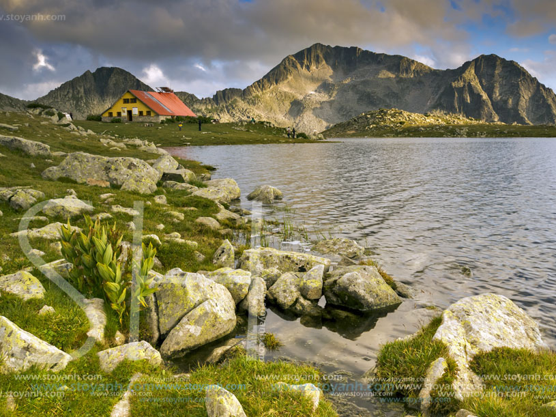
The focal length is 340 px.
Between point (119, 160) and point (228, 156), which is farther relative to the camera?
point (228, 156)

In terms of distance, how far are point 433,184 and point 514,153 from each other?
5165 centimetres

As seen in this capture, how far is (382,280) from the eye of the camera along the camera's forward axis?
1179 cm

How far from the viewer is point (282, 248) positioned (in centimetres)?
1687

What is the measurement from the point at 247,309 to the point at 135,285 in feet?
11.9

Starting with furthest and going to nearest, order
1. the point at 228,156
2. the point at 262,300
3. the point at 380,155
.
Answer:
the point at 380,155 → the point at 228,156 → the point at 262,300

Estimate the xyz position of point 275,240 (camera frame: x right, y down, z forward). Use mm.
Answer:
(-104, 1712, 17897)

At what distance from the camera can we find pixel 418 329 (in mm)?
9729

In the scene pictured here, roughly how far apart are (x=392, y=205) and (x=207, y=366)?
21764 mm

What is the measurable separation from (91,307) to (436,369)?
26.2ft

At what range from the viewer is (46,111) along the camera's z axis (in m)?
78.0

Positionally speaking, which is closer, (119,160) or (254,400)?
(254,400)

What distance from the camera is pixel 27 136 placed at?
37794mm

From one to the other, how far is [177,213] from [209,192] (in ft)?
26.0

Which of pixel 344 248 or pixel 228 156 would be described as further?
pixel 228 156

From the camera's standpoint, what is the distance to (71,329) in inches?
289

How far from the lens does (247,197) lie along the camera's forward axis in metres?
29.1

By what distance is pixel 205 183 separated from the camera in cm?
3042

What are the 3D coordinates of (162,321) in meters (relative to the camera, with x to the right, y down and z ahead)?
(-3.06, 3.01, 9.00)

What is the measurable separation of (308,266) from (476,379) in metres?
7.03

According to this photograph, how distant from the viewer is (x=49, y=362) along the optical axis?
6300mm

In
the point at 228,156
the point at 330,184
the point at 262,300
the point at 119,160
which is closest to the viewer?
the point at 262,300

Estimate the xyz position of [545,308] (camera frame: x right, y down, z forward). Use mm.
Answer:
(8834, 3314, 10888)
